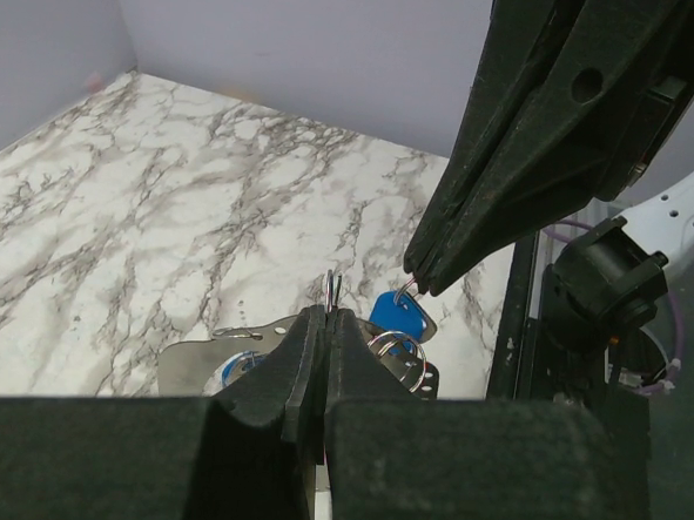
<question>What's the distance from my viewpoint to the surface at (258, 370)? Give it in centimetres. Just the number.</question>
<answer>9.4</answer>
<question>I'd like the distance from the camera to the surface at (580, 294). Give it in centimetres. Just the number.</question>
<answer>41.1</answer>
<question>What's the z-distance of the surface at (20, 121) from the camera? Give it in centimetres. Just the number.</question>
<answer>67.2</answer>
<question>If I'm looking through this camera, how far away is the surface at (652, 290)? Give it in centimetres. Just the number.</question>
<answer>38.5</answer>
